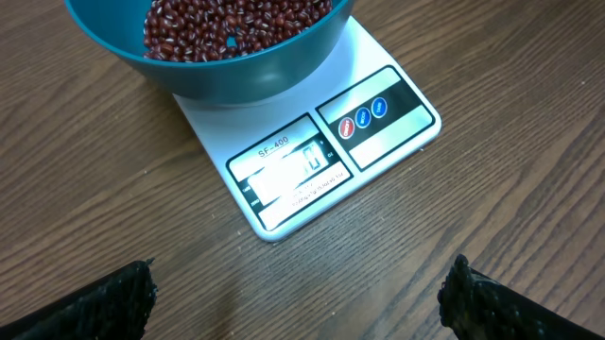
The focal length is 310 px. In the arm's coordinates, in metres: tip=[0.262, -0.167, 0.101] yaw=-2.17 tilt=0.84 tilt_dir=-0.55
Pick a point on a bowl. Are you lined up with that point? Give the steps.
Bowl: pixel (247, 80)
Going straight down, the gripper lands at: (310, 288)
Gap right in the picture ≈ -0.029 m
Gap up in the picture ≈ 0.095 m
Picture right, in the arm's axes = (cos(yaw), sin(yaw)) = (cos(-2.17), sin(-2.17)) = (-0.564, -0.826)
Picture up, in the arm's axes = (-sin(yaw), cos(yaw)) = (0.826, -0.564)
Move = gap right × picture right + gap up × picture up = -0.029 × (-0.564, -0.826) + 0.095 × (0.826, -0.564) = (0.095, -0.030) m
New position = tip + move = (0.262, -0.167) + (0.095, -0.030) = (0.357, -0.197) m
Length of the move = √(0.095² + (-0.030)²) = 0.100 m
Lined up (within 0.02 m)? 0.100 ≥ 0.02, so no
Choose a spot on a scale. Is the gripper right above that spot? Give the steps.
Scale: pixel (388, 142)
Going straight down, the gripper lands at: (310, 288)
Gap right in the picture ≈ 0.055 m
Gap up in the picture ≈ 0.093 m
Picture right, in the arm's axes = (cos(yaw), sin(yaw)) = (cos(-2.17), sin(-2.17)) = (-0.564, -0.826)
Picture up, in the arm's axes = (-sin(yaw), cos(yaw)) = (0.826, -0.564)
Move = gap right × picture right + gap up × picture up = 0.055 × (-0.564, -0.826) + 0.093 × (0.826, -0.564) = (0.046, -0.098) m
New position = tip + move = (0.262, -0.167) + (0.046, -0.098) = (0.308, -0.265) m
Length of the move = √(0.046² + (-0.098)²) = 0.108 m
Lined up (within 0.02 m)? 0.108 ≥ 0.02, so no
